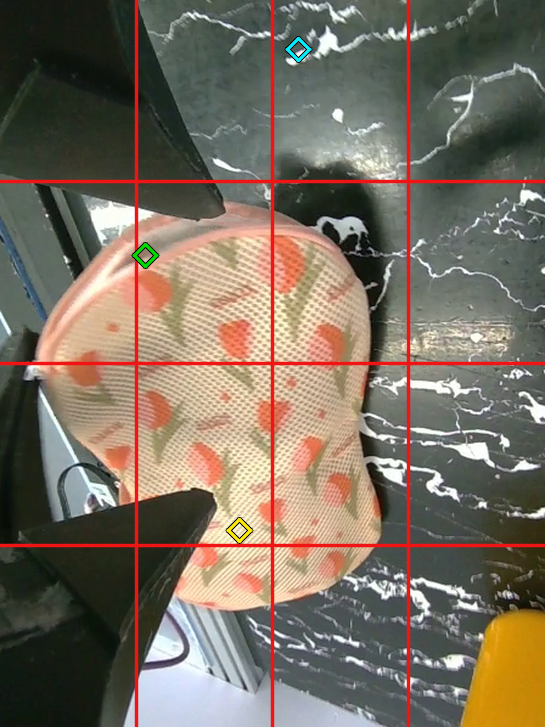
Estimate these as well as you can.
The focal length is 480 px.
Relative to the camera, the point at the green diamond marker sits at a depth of 210 mm.
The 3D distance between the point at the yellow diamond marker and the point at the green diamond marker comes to 197 mm.
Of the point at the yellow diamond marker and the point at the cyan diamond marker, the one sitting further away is the point at the yellow diamond marker.
